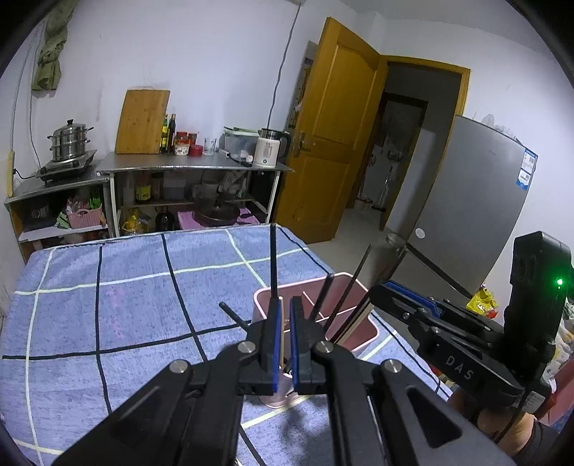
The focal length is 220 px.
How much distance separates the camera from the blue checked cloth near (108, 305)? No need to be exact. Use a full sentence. From where the picture was taken, the blue checked cloth near (108, 305) is about 28 cm away.
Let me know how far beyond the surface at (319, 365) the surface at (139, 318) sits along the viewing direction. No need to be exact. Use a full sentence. Measured from the camera, the surface at (139, 318) sits behind the surface at (319, 365) by 22 cm.
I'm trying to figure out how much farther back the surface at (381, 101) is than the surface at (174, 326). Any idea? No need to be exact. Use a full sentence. Relative to the surface at (174, 326), the surface at (381, 101) is further back by 232 cm.
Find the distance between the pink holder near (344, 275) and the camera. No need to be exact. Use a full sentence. The z-distance from the camera to the pink holder near (344, 275) is 30 cm.
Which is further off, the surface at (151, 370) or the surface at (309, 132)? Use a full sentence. Of the surface at (151, 370) and the surface at (309, 132), the one farther from the camera is the surface at (309, 132).
